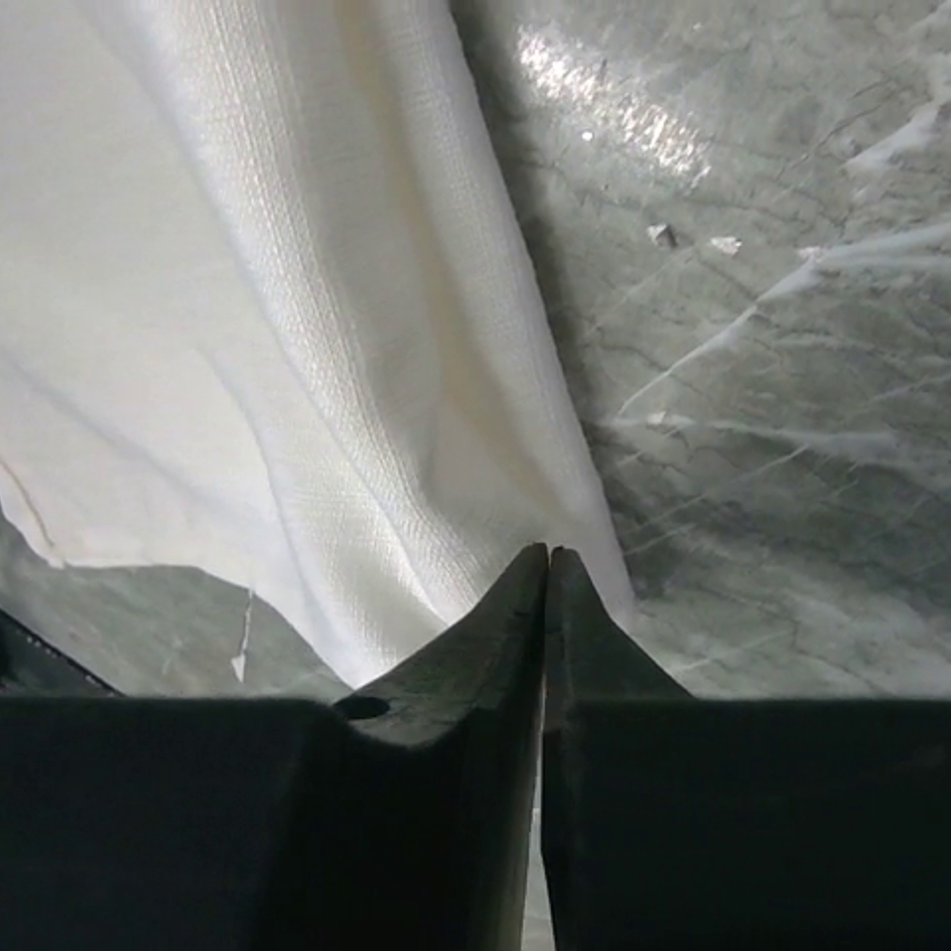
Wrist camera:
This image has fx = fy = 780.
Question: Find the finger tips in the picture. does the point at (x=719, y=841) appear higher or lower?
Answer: lower

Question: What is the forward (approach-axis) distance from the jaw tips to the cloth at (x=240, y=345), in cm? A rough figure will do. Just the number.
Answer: 5

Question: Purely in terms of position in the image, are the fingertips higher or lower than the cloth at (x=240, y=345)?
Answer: lower

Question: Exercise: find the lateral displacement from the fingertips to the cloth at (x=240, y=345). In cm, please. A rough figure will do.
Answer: left 7

